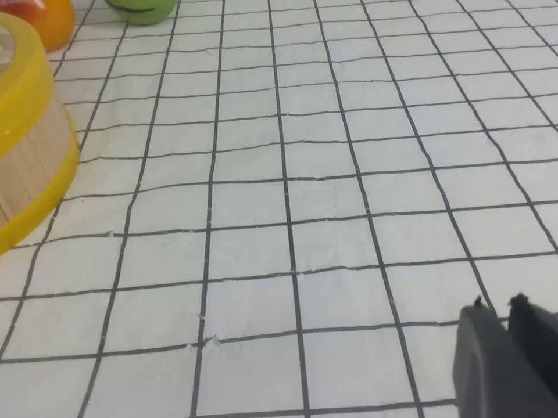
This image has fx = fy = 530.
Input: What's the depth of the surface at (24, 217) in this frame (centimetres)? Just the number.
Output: 32.4
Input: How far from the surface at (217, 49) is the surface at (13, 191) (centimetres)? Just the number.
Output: 25.7
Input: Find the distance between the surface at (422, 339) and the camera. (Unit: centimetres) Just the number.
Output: 25.2
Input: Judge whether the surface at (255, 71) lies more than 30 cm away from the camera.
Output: yes
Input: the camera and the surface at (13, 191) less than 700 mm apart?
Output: yes
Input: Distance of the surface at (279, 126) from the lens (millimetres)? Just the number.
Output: 400
